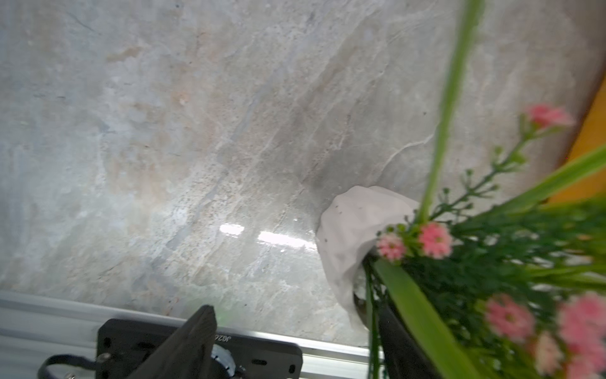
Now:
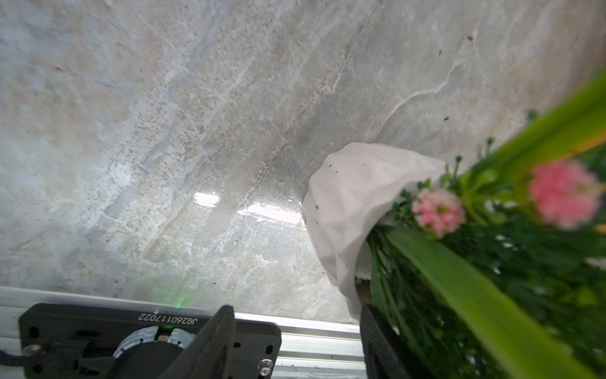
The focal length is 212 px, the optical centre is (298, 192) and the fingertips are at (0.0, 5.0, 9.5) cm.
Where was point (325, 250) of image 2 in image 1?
[332, 276]
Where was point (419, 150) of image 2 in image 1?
[415, 189]
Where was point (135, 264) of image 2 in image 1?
[185, 287]
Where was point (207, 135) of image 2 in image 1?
[243, 185]
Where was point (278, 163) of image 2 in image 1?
[297, 204]
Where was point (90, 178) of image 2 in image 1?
[158, 220]
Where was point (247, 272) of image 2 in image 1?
[273, 295]
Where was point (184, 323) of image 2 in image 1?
[220, 340]
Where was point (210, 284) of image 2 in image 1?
[242, 305]
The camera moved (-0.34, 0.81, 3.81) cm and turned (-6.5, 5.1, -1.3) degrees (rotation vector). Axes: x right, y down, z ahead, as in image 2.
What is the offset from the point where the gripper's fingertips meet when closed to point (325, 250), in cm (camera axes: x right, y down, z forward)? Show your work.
Same point in image 1: (332, 276)
Lens distortion: small, but non-square pixels can throw off triangulation
Estimated depth ≈ 10.7 cm
Right of the camera ≈ 1.3 cm
Down from the camera ≈ 2.7 cm
Offset = (right, down, depth) - fingertips = (1.3, 2.7, 10.7) - (0.0, 5.0, 9.5) = (1.3, -2.3, 1.2) cm
Is that point where the fingertips would close? no
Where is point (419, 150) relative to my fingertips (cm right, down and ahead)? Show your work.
Same point in image 1: (415, 189)
Lens distortion: small
Corrected for the turn = (415, 189) rotated by (6.5, -5.1, 1.3) degrees = (392, 168)
Disparity in x = 392 - 419 = -27 px
Pixels from centre = 392 - 298 = 94 px
Depth = (focal length · move right - pixels from centre · move ahead) / disparity = (212 · (-0.34) - 94 · 3.81) / (-27) = (-72.08 - 358.14) / (-27) = -430.22 / (-27) = 15.9 cm
Right of the camera ≈ 9.1 cm
Down from the camera ≈ -3.0 cm
Offset = (right, down, depth) - fingertips = (9.1, -3.0, 15.9) - (0.0, 5.0, 9.5) = (9.1, -8.0, 6.4) cm
Is that point where the fingertips would close? no
